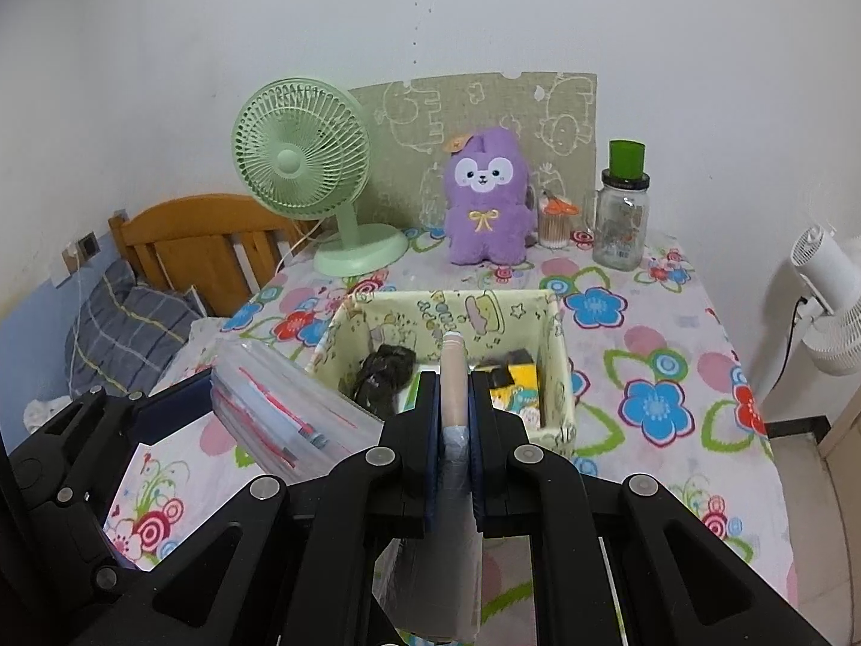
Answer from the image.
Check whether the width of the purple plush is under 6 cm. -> no
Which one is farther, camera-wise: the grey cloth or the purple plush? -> the grey cloth
